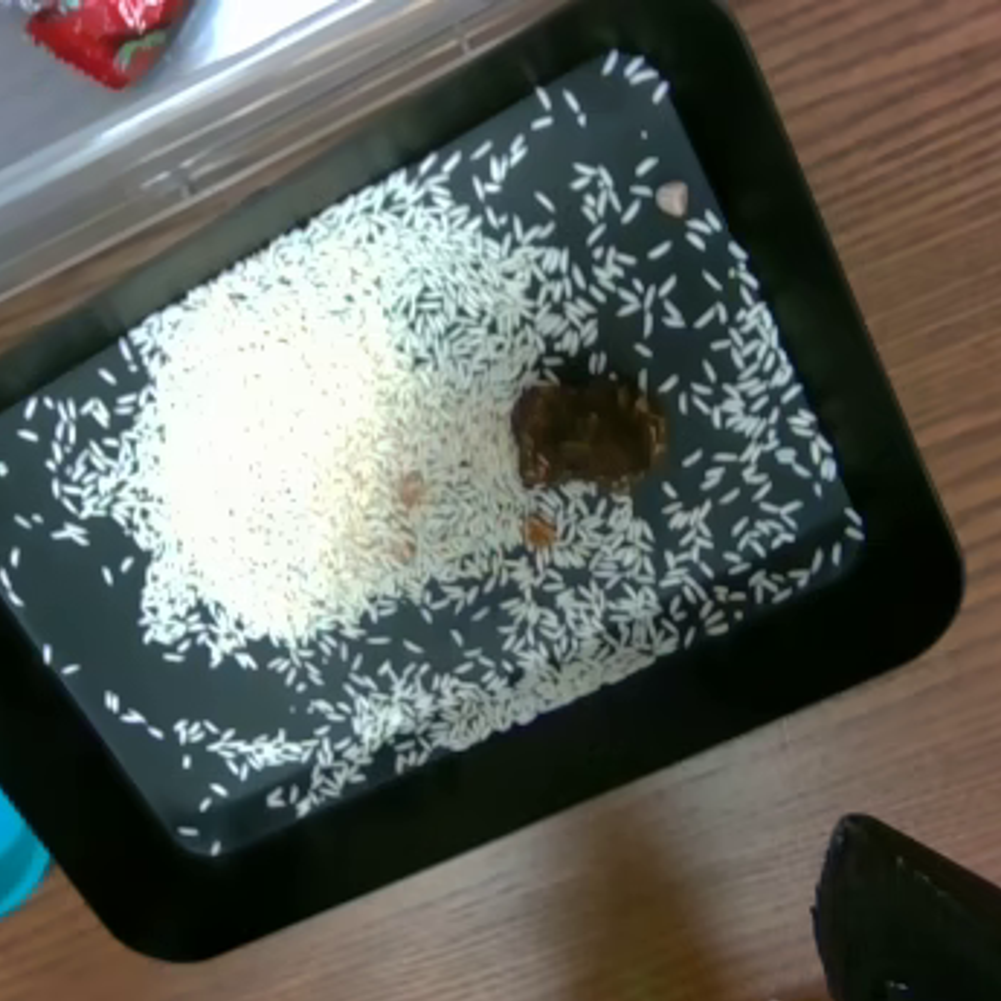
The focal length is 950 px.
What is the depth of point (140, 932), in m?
0.298
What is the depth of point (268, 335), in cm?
27.2
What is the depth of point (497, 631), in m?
0.296
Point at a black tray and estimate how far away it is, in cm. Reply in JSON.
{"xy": [187, 900], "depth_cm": 31.8}
